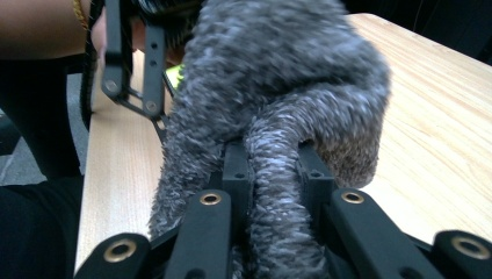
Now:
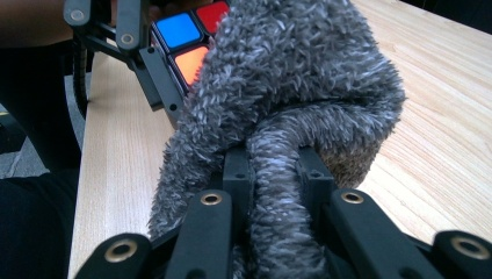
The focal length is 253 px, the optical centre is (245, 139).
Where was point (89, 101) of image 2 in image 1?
[93, 112]
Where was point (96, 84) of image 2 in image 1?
[100, 96]
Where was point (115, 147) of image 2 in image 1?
[118, 159]
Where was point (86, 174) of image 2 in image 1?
[90, 186]
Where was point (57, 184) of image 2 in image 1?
[57, 192]
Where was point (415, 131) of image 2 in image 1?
[404, 151]
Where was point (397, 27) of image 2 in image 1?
[389, 48]
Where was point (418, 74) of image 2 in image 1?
[407, 96]
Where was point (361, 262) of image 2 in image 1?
on the gripper
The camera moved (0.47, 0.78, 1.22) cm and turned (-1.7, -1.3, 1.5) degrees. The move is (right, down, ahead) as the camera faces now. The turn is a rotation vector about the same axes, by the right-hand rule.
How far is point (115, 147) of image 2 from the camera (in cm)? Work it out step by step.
In image 1: (118, 159)
Lens distortion: small
With the camera's turn undone = (118, 159) rotated by (1.7, 1.3, -1.5) degrees = (126, 154)
Disparity in x = 126 - 115 = 11 px
Pixels from centre = 126 - 245 = -119 px
Depth = (focal length * move right - pixels from centre * move ahead) / disparity = (253 * 0.47 - (-119) * 1.22) / 11 = (118.91 - (-145.18)) / 11 = 264.09 / 11 = 24.0 cm
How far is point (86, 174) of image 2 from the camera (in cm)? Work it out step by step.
In image 1: (90, 186)
Lens distortion: small
With the camera's turn undone = (90, 186) rotated by (1.7, 1.3, -1.5) degrees = (100, 182)
Disparity in x = 100 - 86 = 14 px
Pixels from centre = 100 - 245 = -145 px
Depth = (focal length * move right - pixels from centre * move ahead) / disparity = (253 * 0.47 - (-145) * 1.22) / 14 = (118.91 - (-176.9)) / 14 = 295.81 / 14 = 21.1 cm
